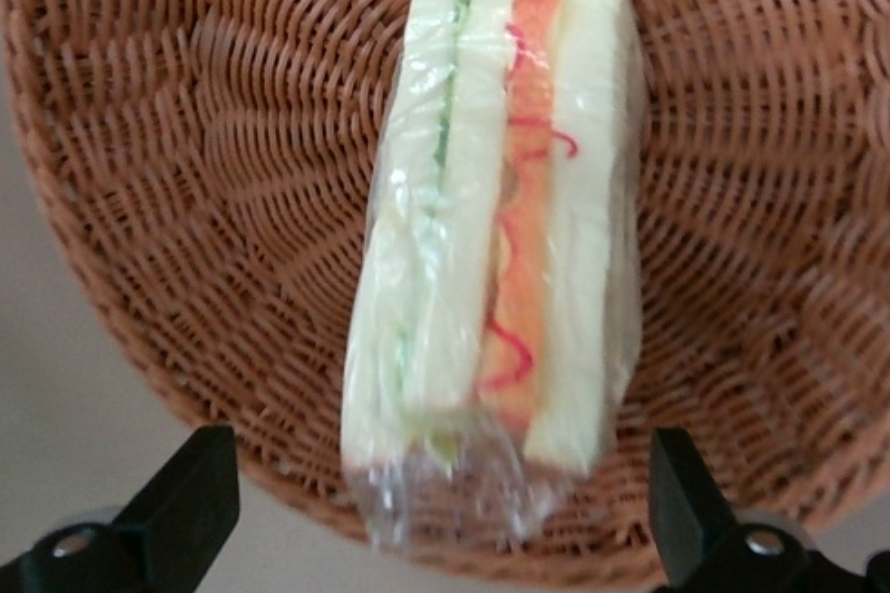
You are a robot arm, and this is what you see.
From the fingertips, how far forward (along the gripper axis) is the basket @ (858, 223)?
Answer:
The basket @ (858, 223) lies ahead of the gripper tips, along the gripper axis, by 4.3 centimetres.
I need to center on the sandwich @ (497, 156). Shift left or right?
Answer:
To grasp the sandwich @ (497, 156), the jaws have to slide right.
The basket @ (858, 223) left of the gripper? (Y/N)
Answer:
N
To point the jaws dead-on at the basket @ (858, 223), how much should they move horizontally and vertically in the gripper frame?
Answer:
To center the basket @ (858, 223) on the tool axis, the gripper moves 11.4 centimetres right and 4.3 centimetres up.
